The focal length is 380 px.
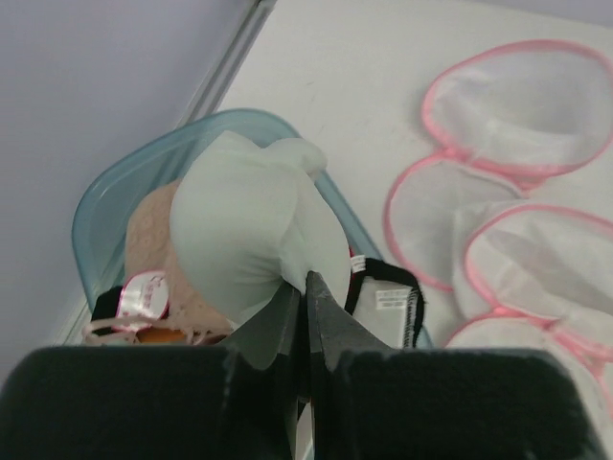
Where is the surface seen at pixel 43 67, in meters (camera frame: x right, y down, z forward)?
(-0.246, -0.155, 0.343)

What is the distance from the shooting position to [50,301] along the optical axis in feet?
1.434

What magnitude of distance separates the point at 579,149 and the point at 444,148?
13.4 centimetres

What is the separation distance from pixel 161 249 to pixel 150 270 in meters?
0.026

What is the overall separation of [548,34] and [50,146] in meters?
0.623

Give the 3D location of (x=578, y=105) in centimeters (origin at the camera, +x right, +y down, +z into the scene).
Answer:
(27.6, -13.4, 38.3)

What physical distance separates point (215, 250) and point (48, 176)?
350 millimetres

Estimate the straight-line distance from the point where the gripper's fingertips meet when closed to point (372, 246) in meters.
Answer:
0.199

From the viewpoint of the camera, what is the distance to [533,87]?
1.361 ft

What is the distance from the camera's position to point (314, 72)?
1.683 ft

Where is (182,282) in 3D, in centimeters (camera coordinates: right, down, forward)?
(-10.7, 3.9, 31.6)

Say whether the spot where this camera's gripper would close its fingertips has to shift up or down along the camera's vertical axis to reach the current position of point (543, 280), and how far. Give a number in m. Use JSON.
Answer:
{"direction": "down", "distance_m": 0.024}

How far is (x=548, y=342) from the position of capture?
1.126 feet

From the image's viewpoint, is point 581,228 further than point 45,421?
Yes

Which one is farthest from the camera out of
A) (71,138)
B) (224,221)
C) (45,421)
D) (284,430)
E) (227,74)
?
(227,74)

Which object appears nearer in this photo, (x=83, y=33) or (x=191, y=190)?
(x=191, y=190)

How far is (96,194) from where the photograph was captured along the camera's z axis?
383 millimetres

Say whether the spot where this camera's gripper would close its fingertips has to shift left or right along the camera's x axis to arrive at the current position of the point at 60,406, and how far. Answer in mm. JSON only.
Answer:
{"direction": "left", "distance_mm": 19}

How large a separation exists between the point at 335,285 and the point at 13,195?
36.1 cm

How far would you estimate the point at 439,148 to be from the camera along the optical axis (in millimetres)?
450

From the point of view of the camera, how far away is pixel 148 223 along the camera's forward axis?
0.388 m

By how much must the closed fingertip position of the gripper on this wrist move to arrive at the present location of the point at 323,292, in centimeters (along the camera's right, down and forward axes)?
(0.6, 0.1, -3.2)

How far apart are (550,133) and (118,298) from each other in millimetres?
464

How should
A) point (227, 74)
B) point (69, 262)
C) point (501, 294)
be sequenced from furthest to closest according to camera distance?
point (227, 74), point (69, 262), point (501, 294)

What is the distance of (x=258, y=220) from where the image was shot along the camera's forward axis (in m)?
0.128

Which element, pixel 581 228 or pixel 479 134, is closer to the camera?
pixel 581 228

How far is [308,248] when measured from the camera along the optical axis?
0.138m
